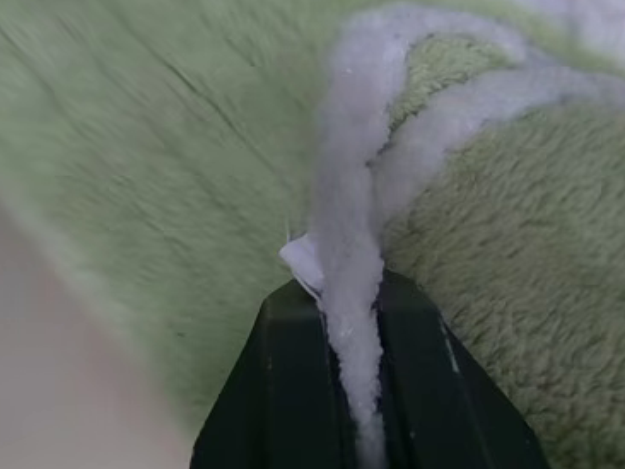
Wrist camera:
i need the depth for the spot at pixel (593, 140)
Around 9.7 centimetres

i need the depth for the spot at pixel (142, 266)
Around 10.3 centimetres

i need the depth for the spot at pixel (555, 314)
Around 8.6 centimetres

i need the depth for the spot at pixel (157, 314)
Around 10.0 centimetres

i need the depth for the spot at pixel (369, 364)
Around 6.9 centimetres

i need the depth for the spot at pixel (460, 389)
Around 6.5 centimetres

